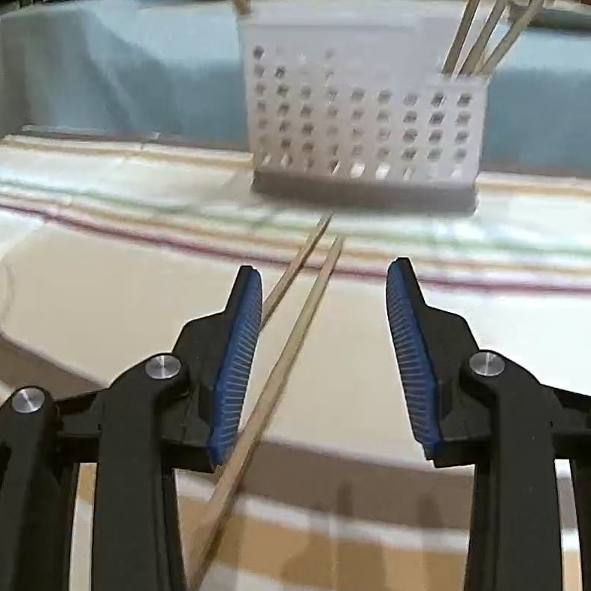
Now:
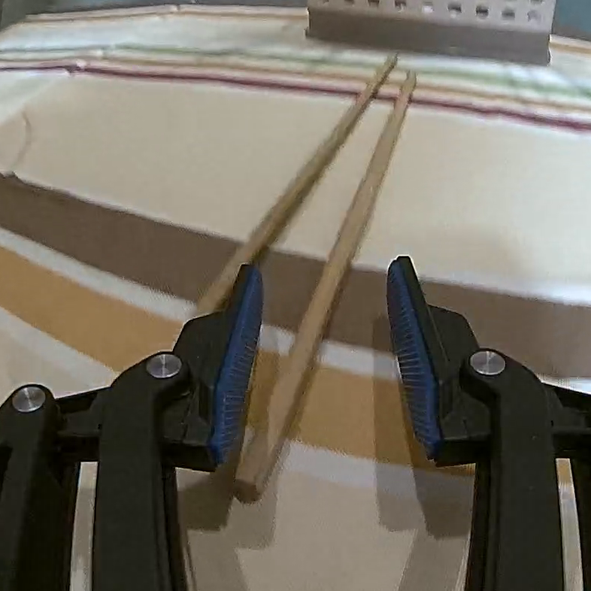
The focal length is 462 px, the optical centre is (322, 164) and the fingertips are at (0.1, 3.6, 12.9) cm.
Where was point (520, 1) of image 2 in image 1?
[444, 159]
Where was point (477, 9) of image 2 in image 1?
[404, 169]
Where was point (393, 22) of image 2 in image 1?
[327, 183]
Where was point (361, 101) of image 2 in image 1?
[291, 270]
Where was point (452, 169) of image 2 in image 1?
[358, 346]
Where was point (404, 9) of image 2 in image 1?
[336, 171]
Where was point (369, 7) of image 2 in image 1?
[305, 170]
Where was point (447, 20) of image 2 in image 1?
[374, 181]
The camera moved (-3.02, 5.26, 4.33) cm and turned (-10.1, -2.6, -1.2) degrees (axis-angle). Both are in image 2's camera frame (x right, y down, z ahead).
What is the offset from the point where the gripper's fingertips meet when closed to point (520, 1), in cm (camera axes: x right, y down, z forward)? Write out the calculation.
In image 1: (444, 159)
Lens distortion: too large to triangulate
Depth ~ 28.3 cm
Right of the camera ~ 13.6 cm
Down from the camera ~ -11.3 cm
From the fingertips = (right, down, depth) - fingertips = (13.6, -11.3, 28.3) - (0.1, 3.6, 12.9) = (13.5, -14.9, 15.4) cm
Would the fingertips close on that exact spot? no
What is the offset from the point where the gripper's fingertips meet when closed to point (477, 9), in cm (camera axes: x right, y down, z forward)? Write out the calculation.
In image 1: (404, 169)
Lens distortion: too large to triangulate
Depth ~ 29.8 cm
Right of the camera ~ 10.9 cm
Down from the camera ~ -10.9 cm
From the fingertips = (right, down, depth) - fingertips = (10.9, -10.9, 29.8) - (0.1, 3.6, 12.9) = (10.8, -14.5, 16.9) cm
Would the fingertips close on that exact spot? no
